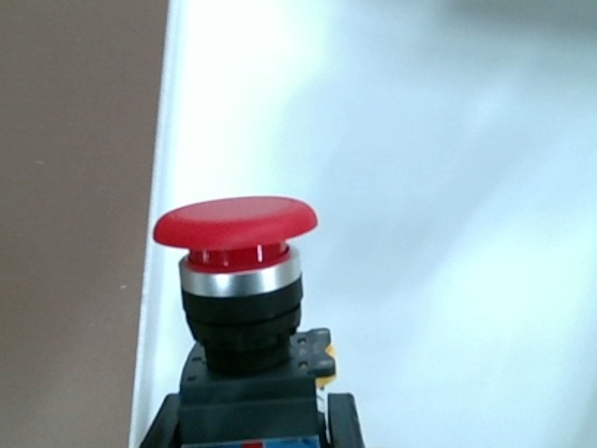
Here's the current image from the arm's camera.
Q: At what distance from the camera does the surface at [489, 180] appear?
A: 32.8 centimeters
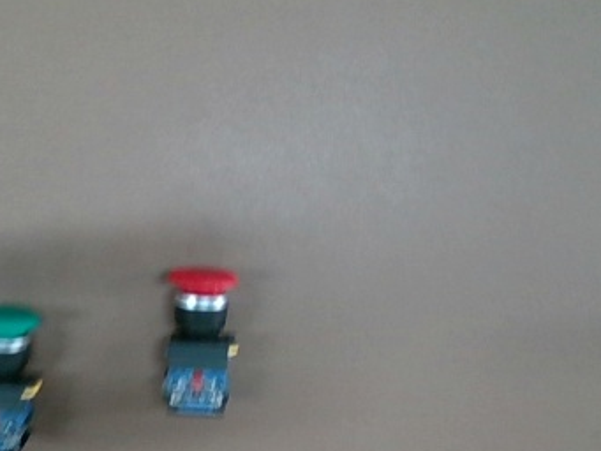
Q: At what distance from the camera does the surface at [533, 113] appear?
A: 41.6 centimeters
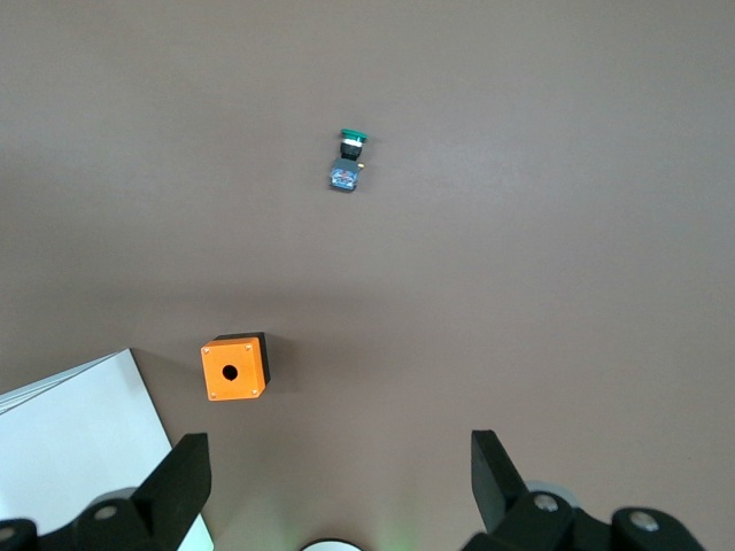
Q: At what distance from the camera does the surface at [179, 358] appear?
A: 67.2 centimeters
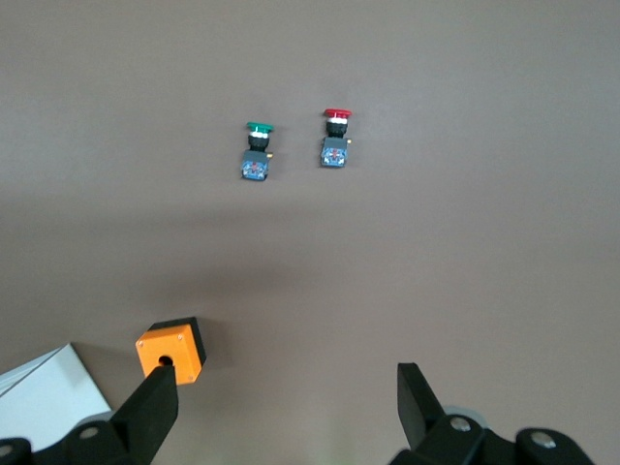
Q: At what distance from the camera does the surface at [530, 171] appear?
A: 55.5 centimeters
